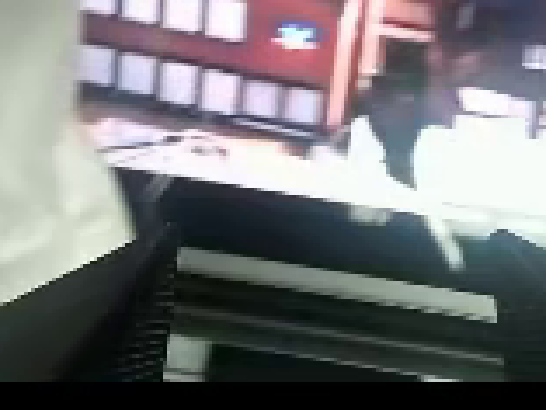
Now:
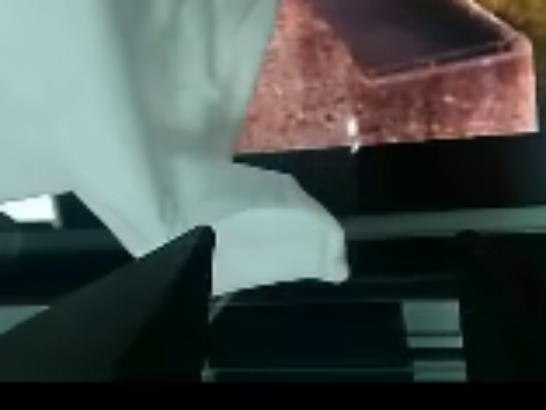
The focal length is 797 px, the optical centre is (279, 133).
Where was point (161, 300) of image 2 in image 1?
on the gripper
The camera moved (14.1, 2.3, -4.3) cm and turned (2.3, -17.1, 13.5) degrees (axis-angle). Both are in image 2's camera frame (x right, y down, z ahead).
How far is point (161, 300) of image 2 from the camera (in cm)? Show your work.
Match in image 1: it moves with the camera, so can't triangulate
Depth by eye: about 12.9 cm
